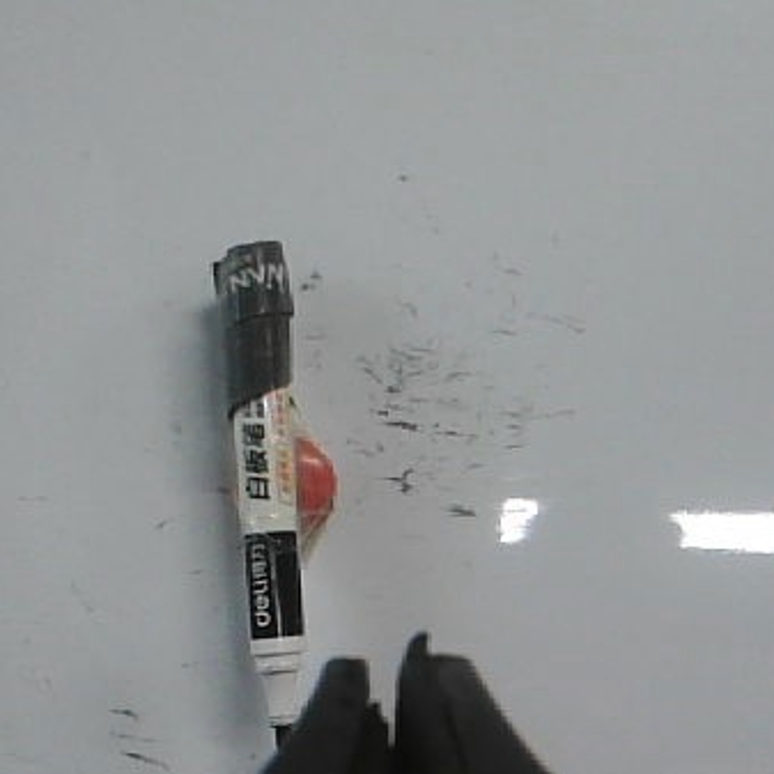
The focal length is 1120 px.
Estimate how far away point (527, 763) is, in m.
0.097
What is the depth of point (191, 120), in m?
0.339
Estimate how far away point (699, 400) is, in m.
0.330
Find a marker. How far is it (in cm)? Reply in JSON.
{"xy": [251, 279], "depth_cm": 30.4}
